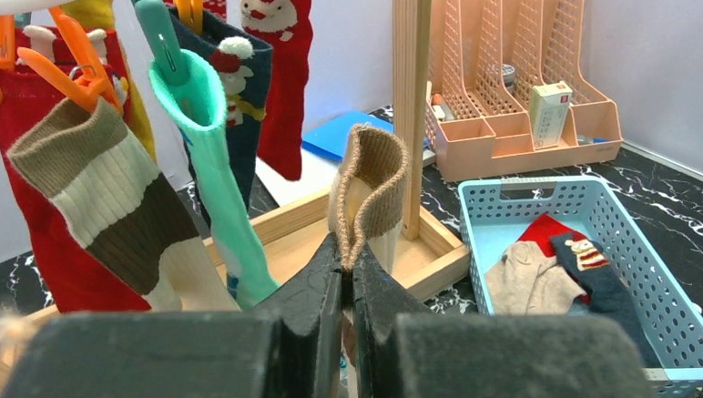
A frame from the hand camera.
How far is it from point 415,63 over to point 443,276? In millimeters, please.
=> About 273 mm.
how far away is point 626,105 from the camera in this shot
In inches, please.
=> About 30.8 in.
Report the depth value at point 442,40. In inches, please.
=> About 33.4 in.
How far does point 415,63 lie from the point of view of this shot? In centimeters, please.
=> About 41.6 cm.
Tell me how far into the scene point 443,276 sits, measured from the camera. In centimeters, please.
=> About 52.1 cm.
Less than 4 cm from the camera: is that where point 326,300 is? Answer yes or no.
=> No.
